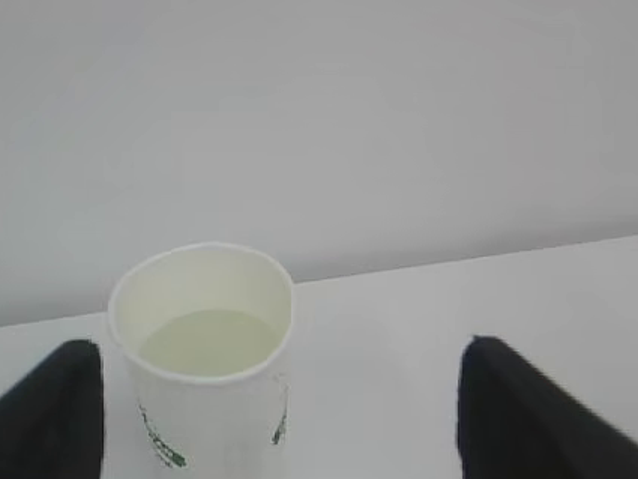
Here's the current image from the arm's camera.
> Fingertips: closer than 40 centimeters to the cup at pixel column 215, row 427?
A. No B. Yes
B
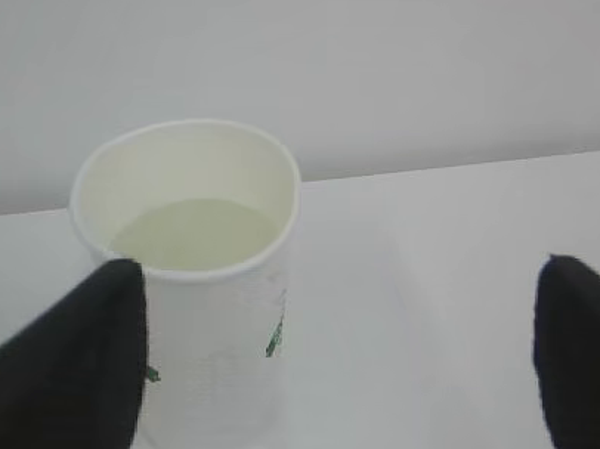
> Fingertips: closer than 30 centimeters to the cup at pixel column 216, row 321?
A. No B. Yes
B
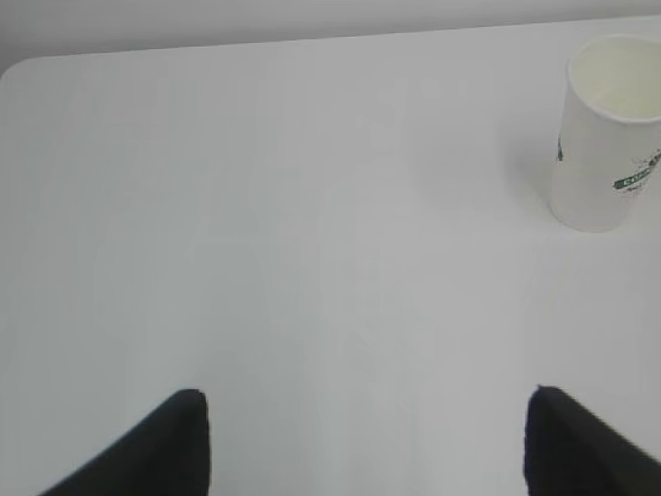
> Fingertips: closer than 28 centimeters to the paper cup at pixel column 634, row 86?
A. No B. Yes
A
